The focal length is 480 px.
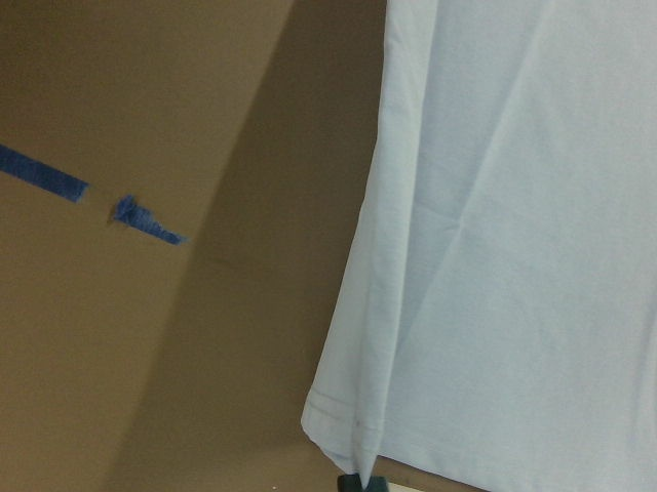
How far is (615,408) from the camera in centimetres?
32.1

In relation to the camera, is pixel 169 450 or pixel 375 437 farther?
pixel 169 450

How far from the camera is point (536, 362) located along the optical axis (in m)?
0.296

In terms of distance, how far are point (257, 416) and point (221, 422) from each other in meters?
0.018

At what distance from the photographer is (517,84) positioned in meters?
0.278

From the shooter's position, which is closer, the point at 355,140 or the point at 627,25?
the point at 355,140

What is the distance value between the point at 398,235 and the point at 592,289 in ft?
0.617

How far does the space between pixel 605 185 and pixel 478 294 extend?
115mm

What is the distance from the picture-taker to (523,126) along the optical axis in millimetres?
281

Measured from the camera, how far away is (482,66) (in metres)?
0.269

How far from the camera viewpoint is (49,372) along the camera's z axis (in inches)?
8.30

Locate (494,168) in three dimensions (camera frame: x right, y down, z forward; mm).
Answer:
(95, -46, 276)

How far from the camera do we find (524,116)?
28.0 centimetres

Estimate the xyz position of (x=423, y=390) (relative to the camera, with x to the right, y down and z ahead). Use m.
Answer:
(0.054, 0.080, 0.271)

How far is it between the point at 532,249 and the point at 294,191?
0.151m

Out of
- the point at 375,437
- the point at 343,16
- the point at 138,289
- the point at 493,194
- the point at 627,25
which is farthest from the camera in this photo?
the point at 627,25

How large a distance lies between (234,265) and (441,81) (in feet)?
0.493

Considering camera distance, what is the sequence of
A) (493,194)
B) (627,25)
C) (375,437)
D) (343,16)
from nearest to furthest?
1. (375,437)
2. (343,16)
3. (493,194)
4. (627,25)

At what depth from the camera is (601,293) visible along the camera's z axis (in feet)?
1.019

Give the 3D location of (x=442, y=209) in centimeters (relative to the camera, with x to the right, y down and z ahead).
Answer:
(6.4, -2.2, 26.7)

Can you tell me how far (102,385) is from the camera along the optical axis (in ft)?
0.715

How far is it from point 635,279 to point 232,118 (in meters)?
0.282

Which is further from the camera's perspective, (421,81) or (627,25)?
(627,25)
